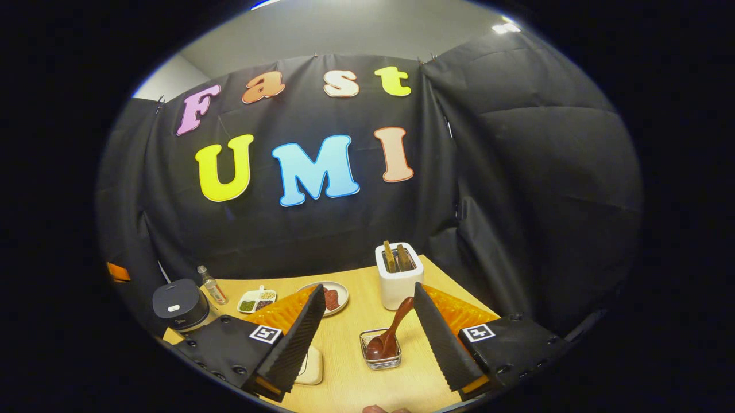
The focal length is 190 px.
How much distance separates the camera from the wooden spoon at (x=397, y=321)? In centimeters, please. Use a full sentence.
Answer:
Looking through the camera, the wooden spoon at (x=397, y=321) is about 30.4 centimeters away.
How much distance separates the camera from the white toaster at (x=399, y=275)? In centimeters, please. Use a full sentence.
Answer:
Looking through the camera, the white toaster at (x=399, y=275) is about 45.4 centimeters away.
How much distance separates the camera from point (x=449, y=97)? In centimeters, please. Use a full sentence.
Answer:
Looking through the camera, point (x=449, y=97) is about 81.8 centimeters away.
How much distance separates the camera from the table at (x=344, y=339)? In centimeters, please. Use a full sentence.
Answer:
Looking through the camera, the table at (x=344, y=339) is about 38.3 centimeters away.
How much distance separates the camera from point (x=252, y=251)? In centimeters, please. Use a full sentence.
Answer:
Looking through the camera, point (x=252, y=251) is about 71.7 centimeters away.
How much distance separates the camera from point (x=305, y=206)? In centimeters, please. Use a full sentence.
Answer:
Looking through the camera, point (x=305, y=206) is about 77.1 centimeters away.
